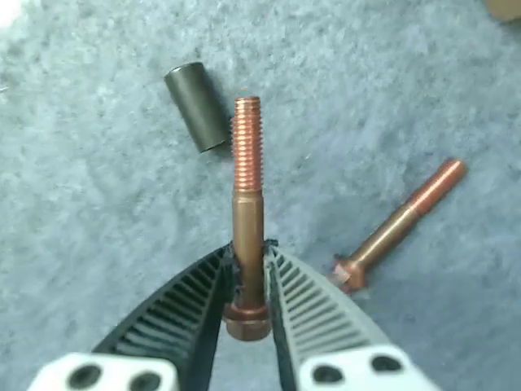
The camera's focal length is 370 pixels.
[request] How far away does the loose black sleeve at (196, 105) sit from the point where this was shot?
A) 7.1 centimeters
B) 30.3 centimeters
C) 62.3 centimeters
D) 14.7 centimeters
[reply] D
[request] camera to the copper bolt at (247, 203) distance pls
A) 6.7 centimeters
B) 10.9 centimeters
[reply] B
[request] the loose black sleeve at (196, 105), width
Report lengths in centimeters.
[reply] 1.6 centimeters
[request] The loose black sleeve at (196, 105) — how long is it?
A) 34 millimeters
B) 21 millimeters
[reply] A
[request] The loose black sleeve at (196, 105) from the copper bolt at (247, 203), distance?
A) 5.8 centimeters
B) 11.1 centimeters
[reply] A
